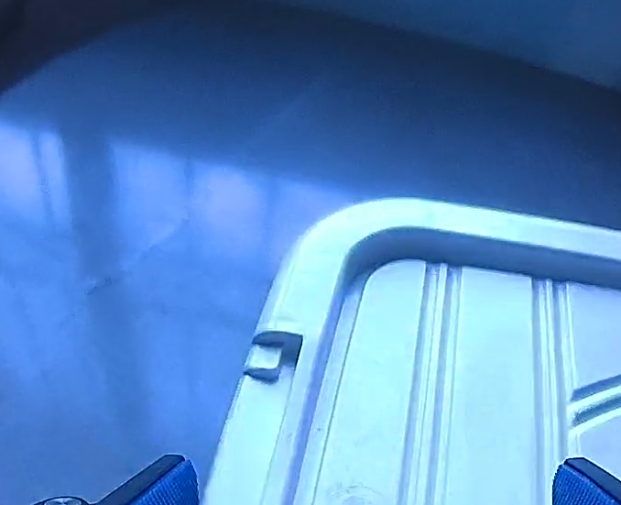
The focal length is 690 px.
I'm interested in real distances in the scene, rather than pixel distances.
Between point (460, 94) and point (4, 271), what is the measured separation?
0.427 metres

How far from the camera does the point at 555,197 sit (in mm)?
548

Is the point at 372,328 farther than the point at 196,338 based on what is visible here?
No

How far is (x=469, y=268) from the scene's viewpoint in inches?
7.71

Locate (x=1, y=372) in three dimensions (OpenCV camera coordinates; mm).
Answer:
(-184, 67, 374)

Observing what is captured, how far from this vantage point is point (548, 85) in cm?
66.6

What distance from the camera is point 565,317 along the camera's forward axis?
0.183 meters

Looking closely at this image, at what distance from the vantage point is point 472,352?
0.564ft

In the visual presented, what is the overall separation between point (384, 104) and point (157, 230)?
0.797 feet

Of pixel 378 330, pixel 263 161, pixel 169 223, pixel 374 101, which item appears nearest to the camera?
pixel 378 330

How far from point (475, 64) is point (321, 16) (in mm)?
166

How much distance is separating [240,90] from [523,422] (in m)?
0.478

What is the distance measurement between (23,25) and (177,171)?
42.1cm

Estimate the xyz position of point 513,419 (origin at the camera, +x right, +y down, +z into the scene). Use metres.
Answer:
(0.048, 0.040, 0.156)

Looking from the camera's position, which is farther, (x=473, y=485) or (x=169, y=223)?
(x=169, y=223)

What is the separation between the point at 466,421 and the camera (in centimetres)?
15.5

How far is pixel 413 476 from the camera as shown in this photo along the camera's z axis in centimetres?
14.4

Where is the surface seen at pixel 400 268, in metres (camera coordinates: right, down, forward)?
(0.026, 0.005, 0.196)

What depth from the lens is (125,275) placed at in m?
0.436

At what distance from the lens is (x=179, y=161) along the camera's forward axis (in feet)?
1.686

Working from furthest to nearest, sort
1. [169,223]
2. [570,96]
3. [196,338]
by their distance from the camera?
[570,96]
[169,223]
[196,338]

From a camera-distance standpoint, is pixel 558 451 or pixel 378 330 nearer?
pixel 558 451

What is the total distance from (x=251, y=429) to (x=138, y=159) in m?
0.391
